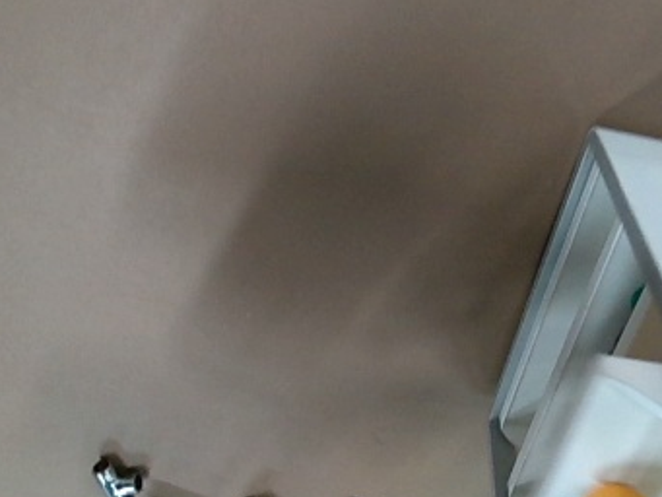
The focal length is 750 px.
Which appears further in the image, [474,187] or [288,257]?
[288,257]

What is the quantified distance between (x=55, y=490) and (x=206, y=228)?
0.37 metres

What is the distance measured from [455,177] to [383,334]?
15.1 cm

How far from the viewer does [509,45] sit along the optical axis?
0.44 meters

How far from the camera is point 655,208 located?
1.264 feet

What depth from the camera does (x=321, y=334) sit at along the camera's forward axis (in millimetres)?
597

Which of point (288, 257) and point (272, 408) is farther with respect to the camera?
point (272, 408)

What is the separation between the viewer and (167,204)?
21.19 inches

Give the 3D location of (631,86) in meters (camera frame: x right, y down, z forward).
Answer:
(0.186, -0.100, 0.449)

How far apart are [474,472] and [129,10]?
48.2 cm

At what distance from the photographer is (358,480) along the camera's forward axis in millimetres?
700

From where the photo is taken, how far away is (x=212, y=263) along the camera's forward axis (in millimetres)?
565

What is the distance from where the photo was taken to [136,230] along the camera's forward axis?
0.55m

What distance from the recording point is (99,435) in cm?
69.4

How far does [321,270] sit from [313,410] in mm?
151

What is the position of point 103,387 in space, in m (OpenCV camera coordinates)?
(-0.192, 0.118, 0.654)

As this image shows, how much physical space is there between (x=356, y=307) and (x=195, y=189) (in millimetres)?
150

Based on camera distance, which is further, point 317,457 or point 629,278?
point 317,457

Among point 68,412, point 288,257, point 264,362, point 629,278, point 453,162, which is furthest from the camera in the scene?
point 68,412

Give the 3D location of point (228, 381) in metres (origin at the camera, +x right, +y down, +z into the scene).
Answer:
(-0.085, 0.111, 0.636)

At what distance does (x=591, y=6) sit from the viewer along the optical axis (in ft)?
1.39

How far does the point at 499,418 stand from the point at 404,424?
0.09 m

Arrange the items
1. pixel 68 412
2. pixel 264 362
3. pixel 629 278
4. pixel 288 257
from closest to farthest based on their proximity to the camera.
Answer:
1. pixel 629 278
2. pixel 288 257
3. pixel 264 362
4. pixel 68 412
